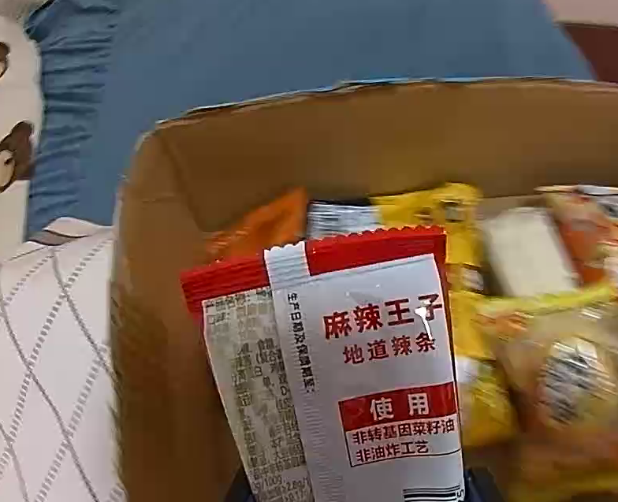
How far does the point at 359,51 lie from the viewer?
882 millimetres

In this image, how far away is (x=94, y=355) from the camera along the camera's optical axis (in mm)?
290

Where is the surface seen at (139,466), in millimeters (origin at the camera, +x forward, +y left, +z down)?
(161, 66, 78)

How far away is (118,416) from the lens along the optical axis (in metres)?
0.16

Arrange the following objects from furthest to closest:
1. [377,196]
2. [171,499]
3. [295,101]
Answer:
[377,196] > [295,101] > [171,499]

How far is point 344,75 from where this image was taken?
859mm

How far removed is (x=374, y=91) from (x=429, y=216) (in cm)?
8.9

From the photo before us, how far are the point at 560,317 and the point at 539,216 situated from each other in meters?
0.08

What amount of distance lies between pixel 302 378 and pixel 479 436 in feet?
0.55

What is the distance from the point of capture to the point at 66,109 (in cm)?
95.4

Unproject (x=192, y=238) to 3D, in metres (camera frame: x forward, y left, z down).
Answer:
(0.284, 0.069, -0.009)

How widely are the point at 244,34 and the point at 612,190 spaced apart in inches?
33.95

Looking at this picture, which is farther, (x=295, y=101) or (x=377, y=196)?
(x=377, y=196)

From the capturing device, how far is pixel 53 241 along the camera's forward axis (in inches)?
15.67

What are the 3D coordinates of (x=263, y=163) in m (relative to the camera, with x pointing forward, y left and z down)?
(0.264, 0.025, -0.049)

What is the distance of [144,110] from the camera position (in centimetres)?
90.1

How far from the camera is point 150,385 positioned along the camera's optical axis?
0.20m

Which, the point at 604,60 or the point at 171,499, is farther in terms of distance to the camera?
the point at 604,60

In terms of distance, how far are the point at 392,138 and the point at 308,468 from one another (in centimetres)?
20.0

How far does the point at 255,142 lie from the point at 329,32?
77.6cm

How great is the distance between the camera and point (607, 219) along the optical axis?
0.26 m

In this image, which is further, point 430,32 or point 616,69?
point 616,69

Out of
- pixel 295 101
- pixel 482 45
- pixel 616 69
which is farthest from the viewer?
pixel 616 69
